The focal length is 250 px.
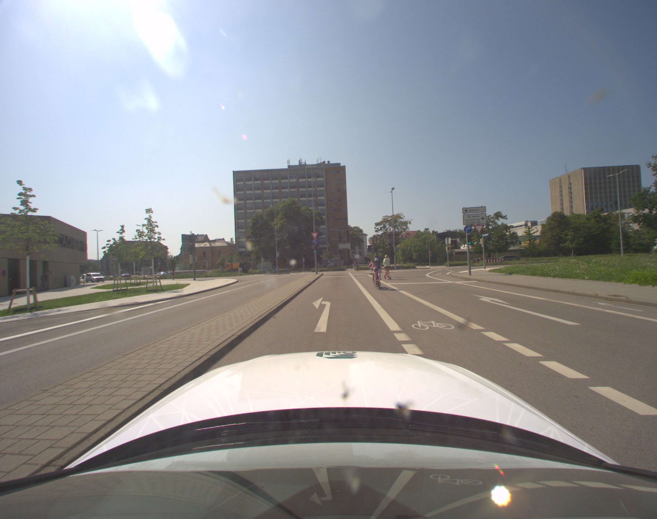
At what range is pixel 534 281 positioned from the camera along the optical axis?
1308 cm

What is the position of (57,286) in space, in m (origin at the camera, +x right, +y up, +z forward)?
(-29.80, -3.03, 26.59)

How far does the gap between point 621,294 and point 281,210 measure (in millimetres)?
63731

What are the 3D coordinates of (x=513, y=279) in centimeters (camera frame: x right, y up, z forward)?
(1046, -126, 1428)

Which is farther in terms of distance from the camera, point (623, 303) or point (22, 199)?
point (22, 199)

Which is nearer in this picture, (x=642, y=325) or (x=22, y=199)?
(x=642, y=325)

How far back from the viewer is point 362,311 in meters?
7.35

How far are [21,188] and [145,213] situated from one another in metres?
6.39

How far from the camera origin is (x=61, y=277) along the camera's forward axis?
27732mm

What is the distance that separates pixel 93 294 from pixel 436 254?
178 feet

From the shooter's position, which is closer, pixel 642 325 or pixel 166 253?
pixel 642 325

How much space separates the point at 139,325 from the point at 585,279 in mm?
18360

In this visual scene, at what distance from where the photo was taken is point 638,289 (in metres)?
9.03

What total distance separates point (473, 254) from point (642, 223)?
3682cm

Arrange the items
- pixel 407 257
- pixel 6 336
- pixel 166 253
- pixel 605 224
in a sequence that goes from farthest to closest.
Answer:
pixel 605 224
pixel 407 257
pixel 166 253
pixel 6 336

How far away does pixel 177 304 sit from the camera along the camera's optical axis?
10.3m

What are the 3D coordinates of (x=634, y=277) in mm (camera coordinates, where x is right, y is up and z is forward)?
(12326, -775, 10063)

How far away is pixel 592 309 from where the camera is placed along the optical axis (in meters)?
6.92

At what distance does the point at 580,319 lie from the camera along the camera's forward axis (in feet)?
19.3

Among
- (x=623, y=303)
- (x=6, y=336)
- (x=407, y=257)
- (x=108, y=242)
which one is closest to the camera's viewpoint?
(x=6, y=336)

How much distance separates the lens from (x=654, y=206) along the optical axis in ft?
186

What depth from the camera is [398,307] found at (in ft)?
25.8

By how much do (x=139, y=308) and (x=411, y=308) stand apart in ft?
34.7
